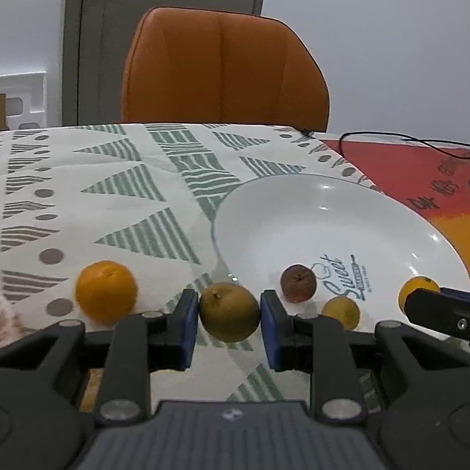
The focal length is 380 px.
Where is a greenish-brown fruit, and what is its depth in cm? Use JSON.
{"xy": [229, 311], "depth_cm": 13.5}
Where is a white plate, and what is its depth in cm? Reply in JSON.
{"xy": [337, 205], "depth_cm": 34.8}
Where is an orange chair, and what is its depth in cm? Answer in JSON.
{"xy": [225, 68], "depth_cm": 78.8}
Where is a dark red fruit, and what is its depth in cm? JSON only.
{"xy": [299, 282], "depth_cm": 24.8}
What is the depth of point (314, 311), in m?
0.252
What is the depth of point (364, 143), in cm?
60.9
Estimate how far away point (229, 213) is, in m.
0.288
